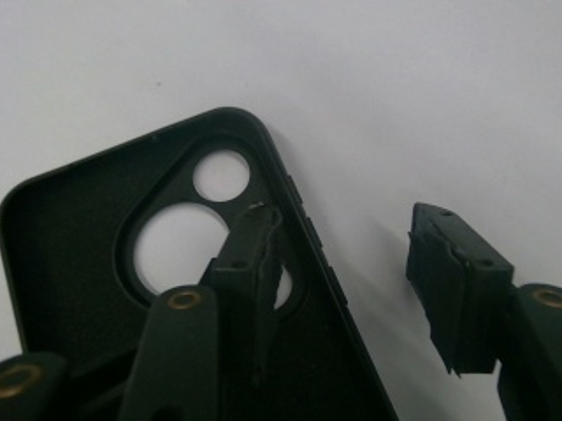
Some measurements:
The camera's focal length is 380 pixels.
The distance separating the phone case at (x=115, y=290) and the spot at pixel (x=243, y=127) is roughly 6.2 cm.
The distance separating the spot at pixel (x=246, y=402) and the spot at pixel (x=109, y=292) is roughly 5.1 cm.
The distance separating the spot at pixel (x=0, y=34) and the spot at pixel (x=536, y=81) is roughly 19.4 cm.
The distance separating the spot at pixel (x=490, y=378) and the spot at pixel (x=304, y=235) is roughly 6.4 cm.
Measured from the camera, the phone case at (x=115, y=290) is 11.0 cm away.
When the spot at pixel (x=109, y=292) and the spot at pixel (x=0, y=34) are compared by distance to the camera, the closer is the spot at pixel (x=109, y=292).
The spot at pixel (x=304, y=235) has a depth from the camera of 11.4 cm.
